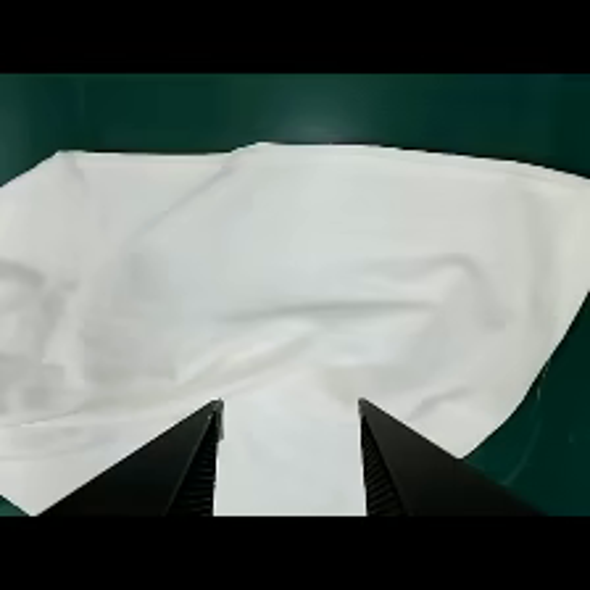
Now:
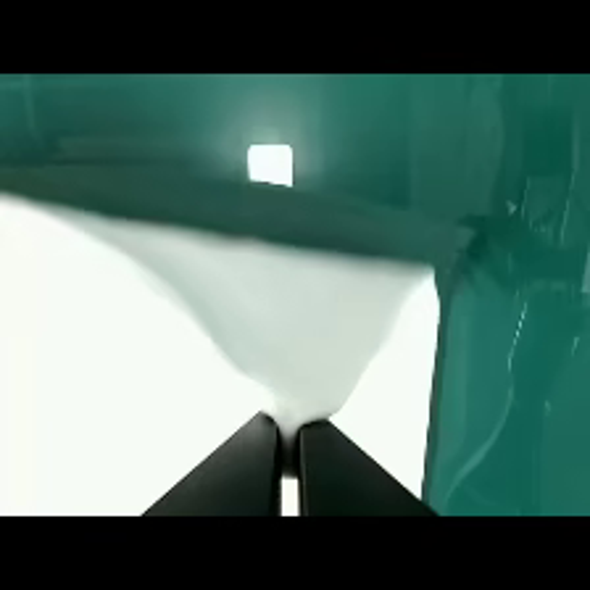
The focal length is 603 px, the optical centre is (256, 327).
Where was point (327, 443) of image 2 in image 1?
on the gripper
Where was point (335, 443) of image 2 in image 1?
on the gripper
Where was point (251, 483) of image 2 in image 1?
on the gripper
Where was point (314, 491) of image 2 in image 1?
on the gripper
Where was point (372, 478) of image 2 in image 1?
on the gripper
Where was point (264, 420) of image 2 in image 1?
on the gripper
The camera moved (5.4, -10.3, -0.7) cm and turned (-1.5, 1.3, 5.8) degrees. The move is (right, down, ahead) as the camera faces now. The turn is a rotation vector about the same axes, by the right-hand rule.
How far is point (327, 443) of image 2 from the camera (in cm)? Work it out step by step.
Same point in image 1: it moves with the camera, so can't triangulate
Estimated depth ~ 13.4 cm
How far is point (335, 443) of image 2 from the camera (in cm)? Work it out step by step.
Same point in image 1: it moves with the camera, so can't triangulate
Estimated depth ~ 13.4 cm
